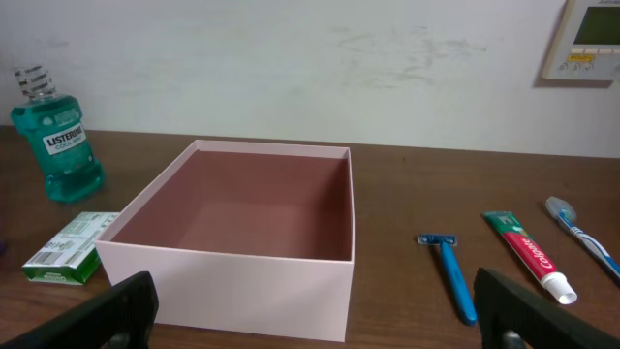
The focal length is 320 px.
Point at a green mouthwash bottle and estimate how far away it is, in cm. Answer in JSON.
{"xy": [46, 117], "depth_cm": 38.5}
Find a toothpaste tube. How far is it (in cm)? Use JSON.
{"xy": [552, 279], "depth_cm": 29.8}
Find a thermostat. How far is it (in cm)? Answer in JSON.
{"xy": [584, 53], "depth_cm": 49.5}
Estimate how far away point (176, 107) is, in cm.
63.2
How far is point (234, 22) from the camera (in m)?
0.544
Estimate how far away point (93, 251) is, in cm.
31.9
